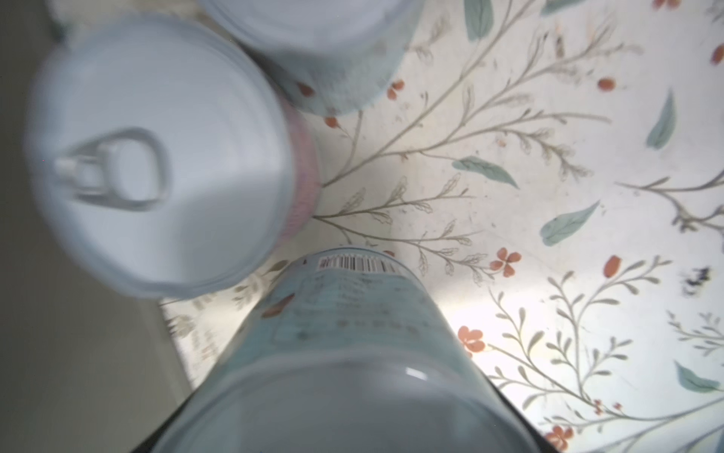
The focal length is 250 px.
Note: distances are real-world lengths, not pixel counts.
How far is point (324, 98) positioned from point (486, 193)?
0.091 meters

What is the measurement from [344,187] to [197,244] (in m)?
0.074

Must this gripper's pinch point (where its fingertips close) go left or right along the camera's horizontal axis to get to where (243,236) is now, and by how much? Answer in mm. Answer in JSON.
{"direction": "left", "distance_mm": 31}

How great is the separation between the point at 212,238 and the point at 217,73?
43mm

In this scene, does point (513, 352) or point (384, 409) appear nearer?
point (384, 409)

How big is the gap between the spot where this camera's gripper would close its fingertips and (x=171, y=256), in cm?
6.9

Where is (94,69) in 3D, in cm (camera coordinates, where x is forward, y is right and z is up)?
(7.0, -7.0, 3.9)

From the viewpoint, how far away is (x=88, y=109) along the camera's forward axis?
2.83 inches

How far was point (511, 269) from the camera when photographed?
13.5 centimetres

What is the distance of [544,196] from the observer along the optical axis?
0.424 feet

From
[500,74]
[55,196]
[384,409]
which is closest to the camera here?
[384,409]

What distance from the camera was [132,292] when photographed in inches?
3.09

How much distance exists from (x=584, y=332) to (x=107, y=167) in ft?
0.725

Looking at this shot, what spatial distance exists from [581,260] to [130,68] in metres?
0.202

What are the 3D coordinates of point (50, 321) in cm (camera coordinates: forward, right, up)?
(9.8, -11.6, -3.7)

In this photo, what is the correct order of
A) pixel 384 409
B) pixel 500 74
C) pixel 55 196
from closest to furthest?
pixel 384 409
pixel 55 196
pixel 500 74

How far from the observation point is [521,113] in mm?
124

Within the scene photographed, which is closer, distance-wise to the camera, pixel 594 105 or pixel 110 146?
pixel 110 146

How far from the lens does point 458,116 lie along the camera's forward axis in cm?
12.5

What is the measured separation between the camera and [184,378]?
0.487 ft

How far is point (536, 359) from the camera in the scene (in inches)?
5.57

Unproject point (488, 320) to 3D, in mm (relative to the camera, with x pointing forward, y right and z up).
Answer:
(139, 77, -51)

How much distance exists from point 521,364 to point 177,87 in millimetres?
195

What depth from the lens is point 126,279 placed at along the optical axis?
0.259ft

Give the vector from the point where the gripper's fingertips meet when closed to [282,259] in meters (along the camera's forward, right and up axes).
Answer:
(0.044, -0.035, 0.031)

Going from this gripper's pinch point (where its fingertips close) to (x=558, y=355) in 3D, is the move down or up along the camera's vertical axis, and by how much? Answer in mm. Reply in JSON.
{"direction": "down", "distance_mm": 19}

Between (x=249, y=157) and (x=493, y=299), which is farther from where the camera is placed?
(x=493, y=299)
